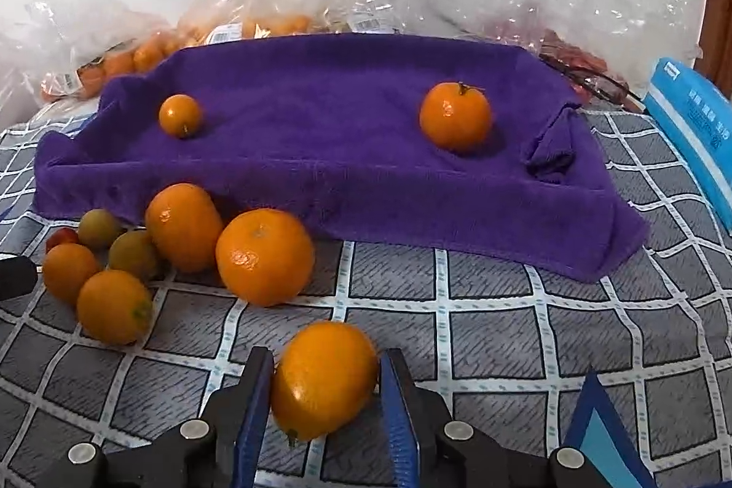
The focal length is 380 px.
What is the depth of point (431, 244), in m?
0.167
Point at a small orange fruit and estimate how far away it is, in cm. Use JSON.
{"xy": [265, 253], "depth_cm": 14.5}
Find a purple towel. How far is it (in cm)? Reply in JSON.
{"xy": [310, 128], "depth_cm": 24.1}
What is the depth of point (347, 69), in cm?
29.7
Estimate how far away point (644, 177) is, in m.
0.189
